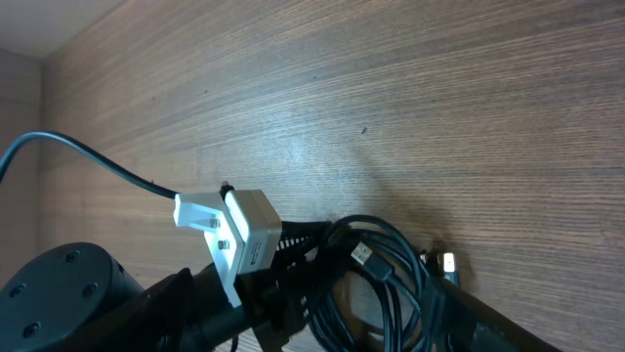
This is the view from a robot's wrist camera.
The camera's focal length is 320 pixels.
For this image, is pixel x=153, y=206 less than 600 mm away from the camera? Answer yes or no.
yes
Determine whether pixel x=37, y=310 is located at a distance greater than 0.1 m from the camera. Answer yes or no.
yes
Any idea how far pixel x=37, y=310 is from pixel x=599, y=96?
about 34.0 cm
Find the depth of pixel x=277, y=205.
about 34.6 cm
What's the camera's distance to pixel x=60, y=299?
about 15.3 cm
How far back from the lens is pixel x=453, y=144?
about 24.9 cm
